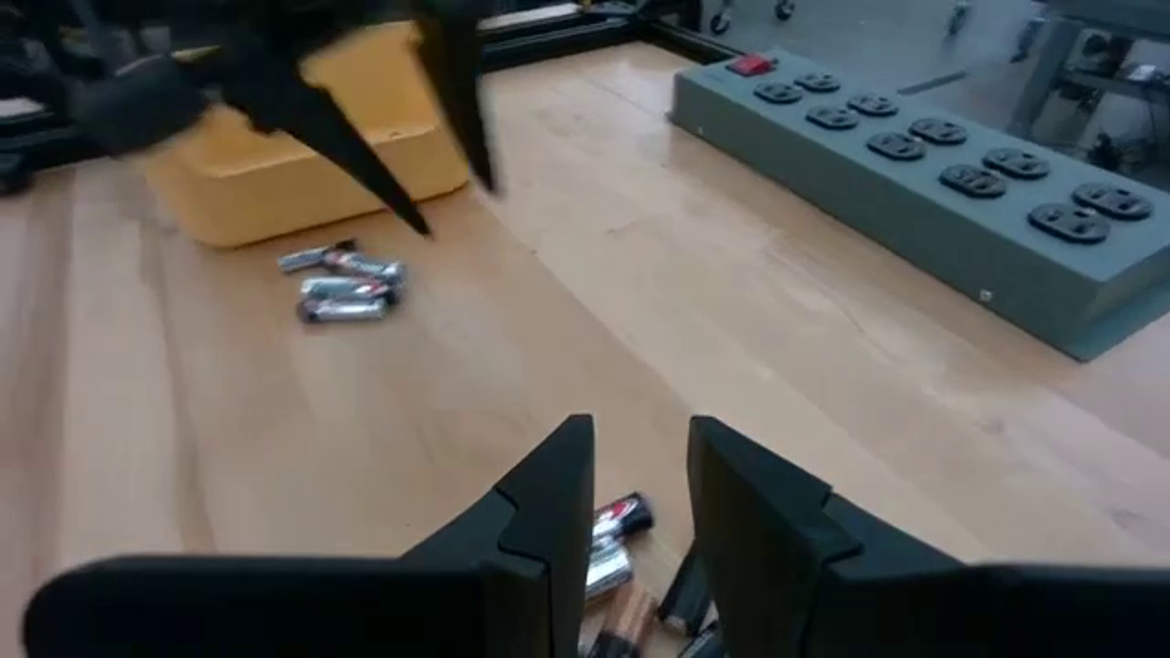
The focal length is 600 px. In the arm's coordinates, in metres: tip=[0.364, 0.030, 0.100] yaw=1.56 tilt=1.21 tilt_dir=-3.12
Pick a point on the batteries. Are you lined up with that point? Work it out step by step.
Batteries: pixel (342, 287)
Spot straight below the gripper: below the image
Gap right in the image ≈ -0.144 m
Gap up in the image ≈ 0.174 m
Image right, in the arm's axes = (cos(yaw), sin(yaw)) = (cos(1.56), sin(1.56)) = (0.011, 1.000)
Image up, in the arm's axes = (-sin(yaw), cos(yaw)) = (-1.000, 0.011)
Move = gap right × image right + gap up × image up = -0.144 × (0.011, 1.000) + 0.174 × (-1.000, 0.011) = (-0.176, -0.142) m
Goal = tip + move = (0.364, 0.030) + (-0.176, -0.142) = (0.188, -0.112) m
Length of the move = √((-0.176)² + (-0.142)²) = 0.226 m
Lined up (within 0.02 m)? 0.226 ≥ 0.02, so no
